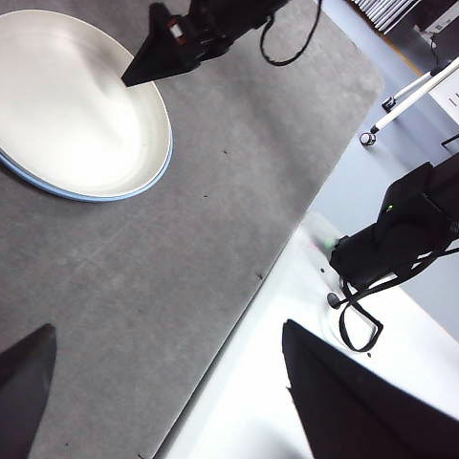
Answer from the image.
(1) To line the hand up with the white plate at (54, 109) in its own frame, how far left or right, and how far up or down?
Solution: Move 4.6 inches left and 1.3 inches up.
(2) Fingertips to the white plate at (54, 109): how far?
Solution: Estimated at 14.1 inches.
